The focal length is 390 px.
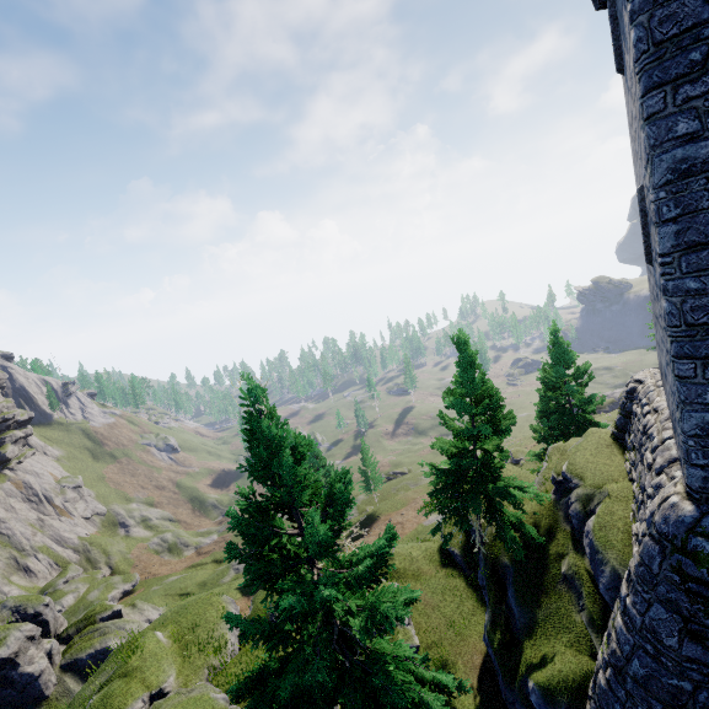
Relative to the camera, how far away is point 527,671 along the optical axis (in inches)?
472

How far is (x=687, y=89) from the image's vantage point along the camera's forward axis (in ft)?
22.8

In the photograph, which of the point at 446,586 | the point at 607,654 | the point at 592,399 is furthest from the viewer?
the point at 592,399

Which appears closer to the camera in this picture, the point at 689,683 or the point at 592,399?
the point at 689,683

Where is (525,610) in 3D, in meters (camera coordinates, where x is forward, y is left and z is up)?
(13.71, -6.00, -9.03)

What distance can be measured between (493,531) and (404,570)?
7.08m

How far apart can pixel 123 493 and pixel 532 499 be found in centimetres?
8046

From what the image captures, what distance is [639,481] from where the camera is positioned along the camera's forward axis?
491 inches

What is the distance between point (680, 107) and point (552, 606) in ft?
47.0

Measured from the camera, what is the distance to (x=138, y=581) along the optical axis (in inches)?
2073

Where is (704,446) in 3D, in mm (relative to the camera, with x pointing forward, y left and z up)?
(7990, -7015, -1866)

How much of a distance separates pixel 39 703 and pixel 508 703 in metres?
26.1

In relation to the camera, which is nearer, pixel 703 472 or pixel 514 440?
pixel 703 472

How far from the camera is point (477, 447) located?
54.2ft

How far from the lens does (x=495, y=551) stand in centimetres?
1577

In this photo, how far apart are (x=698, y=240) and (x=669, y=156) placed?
5.22ft

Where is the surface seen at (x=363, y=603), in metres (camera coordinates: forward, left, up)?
(8.94, -0.19, -5.79)

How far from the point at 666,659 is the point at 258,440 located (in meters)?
9.79

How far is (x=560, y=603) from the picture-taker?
1317 cm

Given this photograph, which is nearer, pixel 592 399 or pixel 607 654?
pixel 607 654

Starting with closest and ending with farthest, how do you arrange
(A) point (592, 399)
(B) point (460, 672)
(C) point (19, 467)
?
(B) point (460, 672), (A) point (592, 399), (C) point (19, 467)

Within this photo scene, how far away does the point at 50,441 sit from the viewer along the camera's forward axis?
76.0m

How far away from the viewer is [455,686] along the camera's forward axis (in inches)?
361
